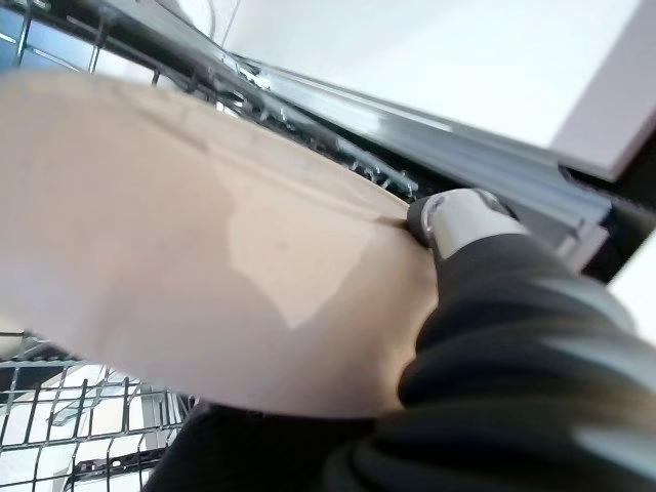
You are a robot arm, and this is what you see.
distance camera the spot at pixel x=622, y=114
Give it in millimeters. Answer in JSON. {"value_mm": 151}
